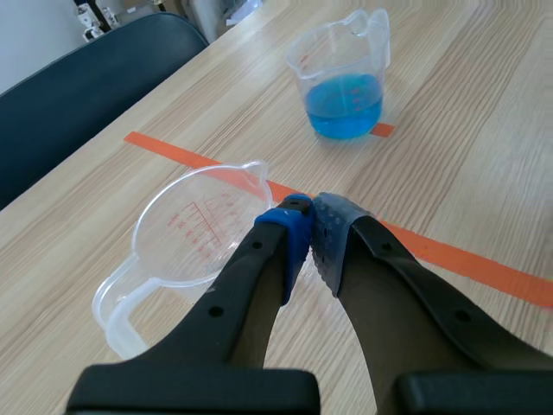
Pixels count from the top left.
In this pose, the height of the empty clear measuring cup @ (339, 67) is 86 mm.
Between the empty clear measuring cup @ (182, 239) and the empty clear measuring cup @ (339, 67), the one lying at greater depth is the empty clear measuring cup @ (339, 67).
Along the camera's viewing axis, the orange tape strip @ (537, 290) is 213 mm out.
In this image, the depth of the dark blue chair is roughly 529 mm.
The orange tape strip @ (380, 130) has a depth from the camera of 348 mm.
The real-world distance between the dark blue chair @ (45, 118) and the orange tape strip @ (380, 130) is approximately 510 mm.
